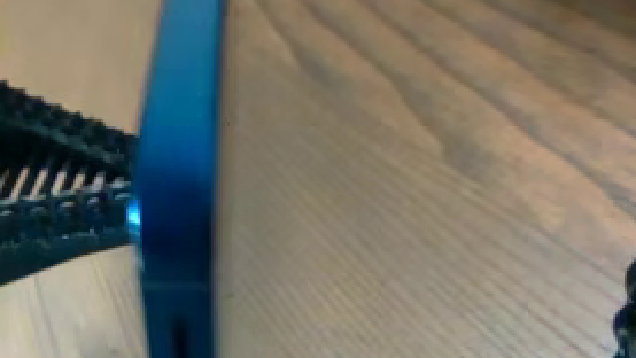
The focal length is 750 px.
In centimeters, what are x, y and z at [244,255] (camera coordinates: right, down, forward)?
(-3.2, 3.2, 31.9)

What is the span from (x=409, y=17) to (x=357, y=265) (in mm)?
87

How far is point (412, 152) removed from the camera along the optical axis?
0.814ft

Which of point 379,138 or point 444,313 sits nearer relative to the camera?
point 444,313

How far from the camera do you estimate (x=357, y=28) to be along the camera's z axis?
27.5 cm

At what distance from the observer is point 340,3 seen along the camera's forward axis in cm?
28.4

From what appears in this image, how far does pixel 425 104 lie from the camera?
0.805ft

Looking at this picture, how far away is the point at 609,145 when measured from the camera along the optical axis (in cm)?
19.6

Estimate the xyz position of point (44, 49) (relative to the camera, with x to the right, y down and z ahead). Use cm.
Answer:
(-22.3, -10.5, 58.1)

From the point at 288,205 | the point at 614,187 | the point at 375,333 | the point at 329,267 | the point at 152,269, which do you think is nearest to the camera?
the point at 152,269

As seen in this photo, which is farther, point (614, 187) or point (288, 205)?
point (288, 205)

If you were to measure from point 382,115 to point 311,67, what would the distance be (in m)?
0.047

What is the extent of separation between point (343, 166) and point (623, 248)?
107mm

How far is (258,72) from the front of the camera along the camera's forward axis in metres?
0.325

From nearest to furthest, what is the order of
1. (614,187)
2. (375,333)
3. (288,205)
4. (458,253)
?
(614,187) → (458,253) → (375,333) → (288,205)

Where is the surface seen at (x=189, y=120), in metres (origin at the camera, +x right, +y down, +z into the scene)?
(-0.012, -0.005, 0.068)

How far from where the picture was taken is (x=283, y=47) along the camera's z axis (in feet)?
1.025

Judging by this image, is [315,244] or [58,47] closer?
[315,244]

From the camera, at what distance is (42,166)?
0.583 feet

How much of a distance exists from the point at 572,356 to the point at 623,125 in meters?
0.059

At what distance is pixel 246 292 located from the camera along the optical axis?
0.315 meters

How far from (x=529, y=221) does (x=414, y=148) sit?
0.049 m

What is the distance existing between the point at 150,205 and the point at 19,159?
4.95 inches
